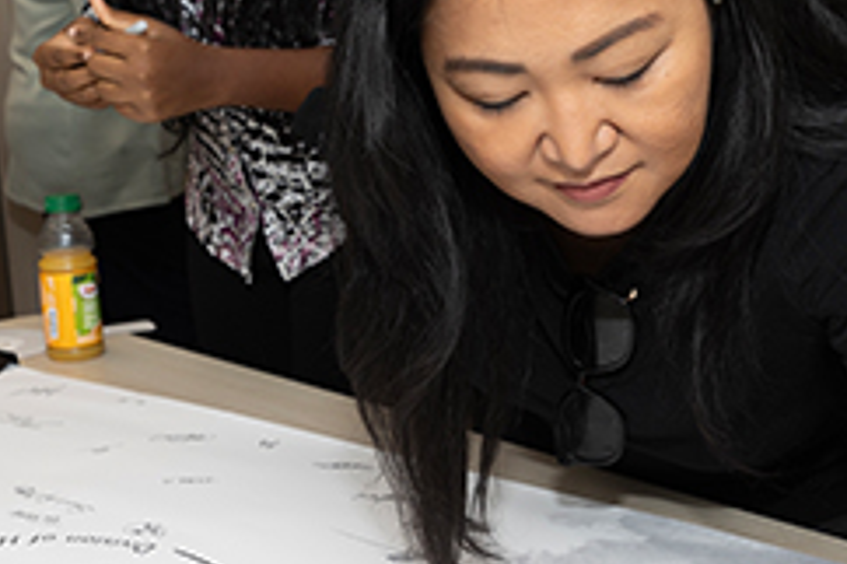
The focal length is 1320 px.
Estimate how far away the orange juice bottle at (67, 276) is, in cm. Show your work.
Endpoints: (59, 194), (75, 359)
Physical size ≈ 16.1 cm
Size in pixels = sqrt((75 - 59)^2 + (359 - 194)^2) = 166 px
Depth = focal length * physical size / size in pixels = 1320 * 16.1 / 166 = 128.0 cm
